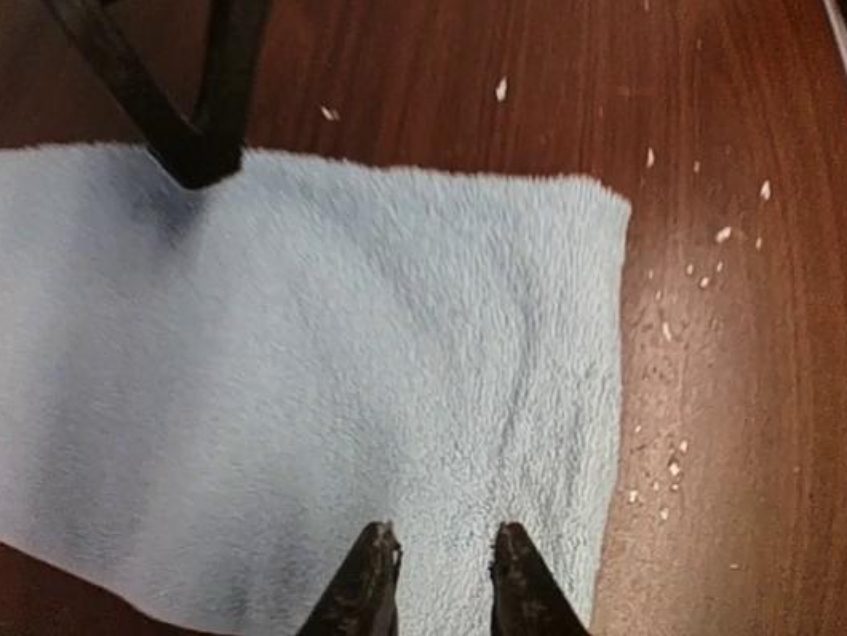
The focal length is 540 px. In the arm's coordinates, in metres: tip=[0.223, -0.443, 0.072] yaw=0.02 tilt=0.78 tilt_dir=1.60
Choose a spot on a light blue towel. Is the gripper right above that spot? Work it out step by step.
Light blue towel: pixel (176, 389)
Going straight down, the gripper lands at: (444, 518)
Error right in the image ≈ -0.085 m
Error up in the image ≈ 0.035 m
Image right, in the arm's axes = (cos(yaw), sin(yaw)) = (cos(0.02), sin(0.02)) = (1.000, 0.020)
Image up, in the arm's axes = (-sin(yaw), cos(yaw)) = (-0.020, 1.000)
Move = error right * image right + error up * image up = -0.085 * (1.000, 0.020) + 0.035 * (-0.020, 1.000) = (-0.086, 0.033) m
Target = tip + move = (0.223, -0.443) + (-0.086, 0.033) = (0.137, -0.410) m
Distance to move = sqrt((-0.086)^2 + 0.033^2) = 0.092 m
Lined up (within 0.02 m)? 0.092 >= 0.02, so no
